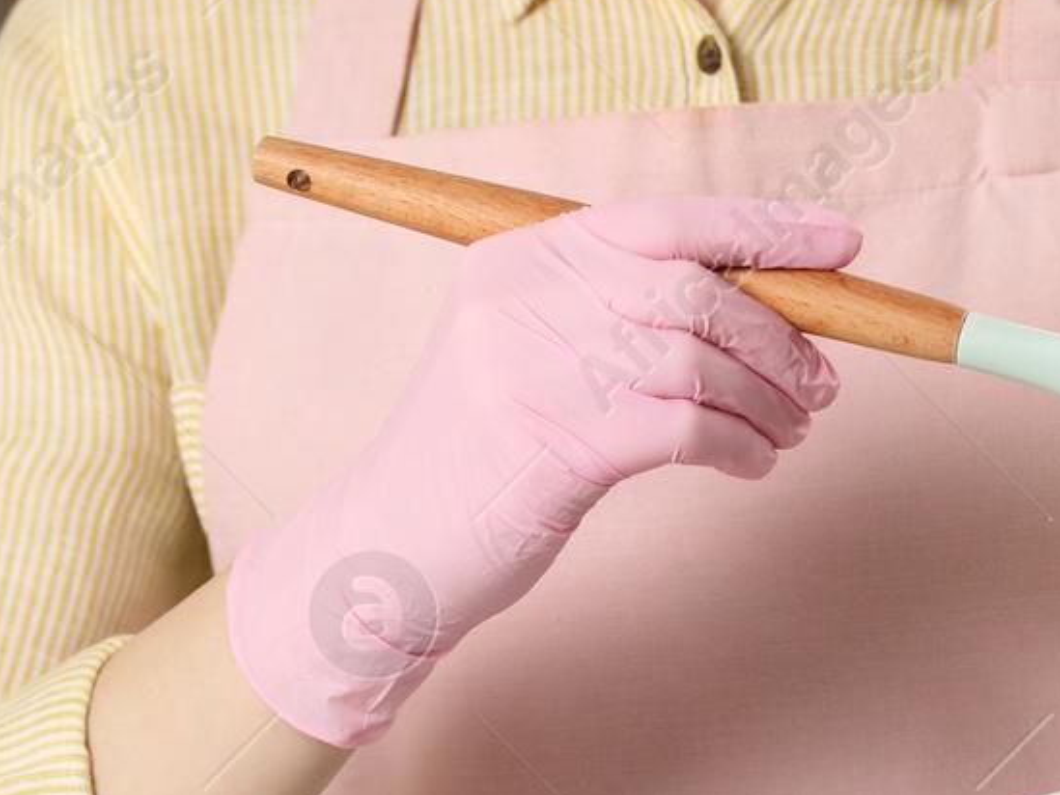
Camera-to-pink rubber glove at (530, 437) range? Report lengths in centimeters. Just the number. 129
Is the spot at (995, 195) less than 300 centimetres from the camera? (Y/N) Y
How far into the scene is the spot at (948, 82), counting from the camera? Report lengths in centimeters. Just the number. 147
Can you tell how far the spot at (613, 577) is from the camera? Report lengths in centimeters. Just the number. 144
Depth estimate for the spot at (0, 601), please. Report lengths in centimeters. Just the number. 145
